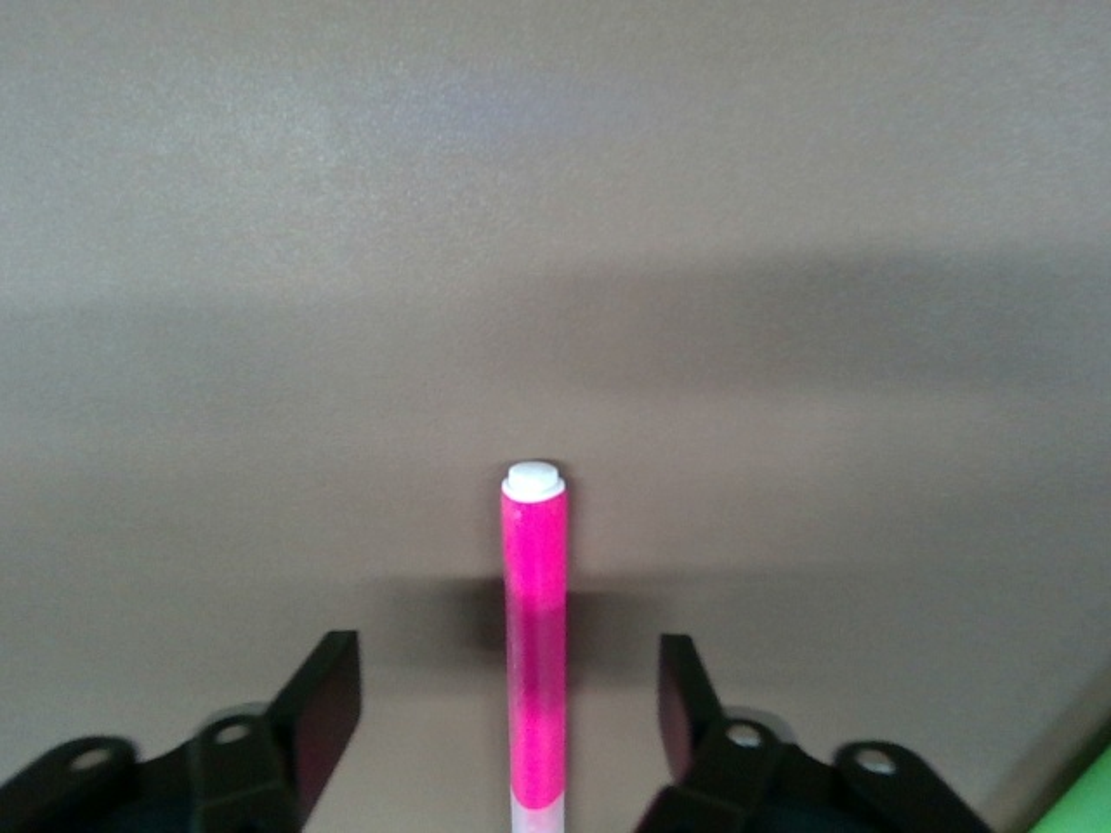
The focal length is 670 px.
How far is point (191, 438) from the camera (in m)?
0.18
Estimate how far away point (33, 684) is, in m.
0.20
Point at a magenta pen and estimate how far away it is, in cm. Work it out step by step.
Position in the image: (535, 644)
Endpoints: (507, 647), (566, 647)
Size in pixels = 566 - 507 = 59 px
Actual size: about 1.5 cm
Distance = focal length * actual size / size in pixels = 670 * 1.5 / 59 = 17.0 cm
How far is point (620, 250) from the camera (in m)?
0.15
